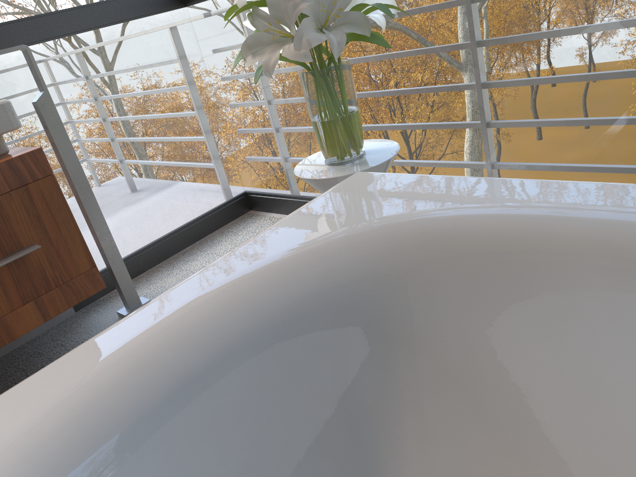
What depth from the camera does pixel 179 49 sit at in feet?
23.8

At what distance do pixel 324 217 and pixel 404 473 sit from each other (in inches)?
19.7

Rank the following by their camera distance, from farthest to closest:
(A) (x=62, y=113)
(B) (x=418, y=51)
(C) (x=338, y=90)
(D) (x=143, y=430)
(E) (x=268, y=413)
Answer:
(B) (x=418, y=51) > (A) (x=62, y=113) > (C) (x=338, y=90) > (E) (x=268, y=413) > (D) (x=143, y=430)

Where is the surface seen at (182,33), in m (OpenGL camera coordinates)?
(-1.21, 1.79, -4.93)

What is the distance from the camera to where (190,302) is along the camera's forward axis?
36.7 inches

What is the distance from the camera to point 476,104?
13.5 meters

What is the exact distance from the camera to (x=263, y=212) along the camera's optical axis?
2.74 meters

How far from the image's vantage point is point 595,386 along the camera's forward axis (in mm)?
853

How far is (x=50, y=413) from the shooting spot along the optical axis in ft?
2.44

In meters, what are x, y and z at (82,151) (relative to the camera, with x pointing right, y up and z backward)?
(-3.27, 1.14, -7.65)

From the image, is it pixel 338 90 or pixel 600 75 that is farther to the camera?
pixel 600 75

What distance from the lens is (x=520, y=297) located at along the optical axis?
0.91m

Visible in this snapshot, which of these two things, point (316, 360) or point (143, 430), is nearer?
point (143, 430)

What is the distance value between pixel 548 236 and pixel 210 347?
57 cm

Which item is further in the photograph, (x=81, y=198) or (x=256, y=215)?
(x=256, y=215)

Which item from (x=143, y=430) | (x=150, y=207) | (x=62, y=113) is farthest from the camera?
(x=150, y=207)

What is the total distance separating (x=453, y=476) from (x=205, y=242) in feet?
5.98

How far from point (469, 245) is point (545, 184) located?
20 centimetres

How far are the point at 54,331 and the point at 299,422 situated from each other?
1525 mm

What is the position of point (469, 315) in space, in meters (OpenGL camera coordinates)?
(0.26, -0.14, -0.95)

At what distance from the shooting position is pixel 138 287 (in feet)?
7.50

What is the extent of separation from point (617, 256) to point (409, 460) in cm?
48

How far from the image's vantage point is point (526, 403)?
92 cm
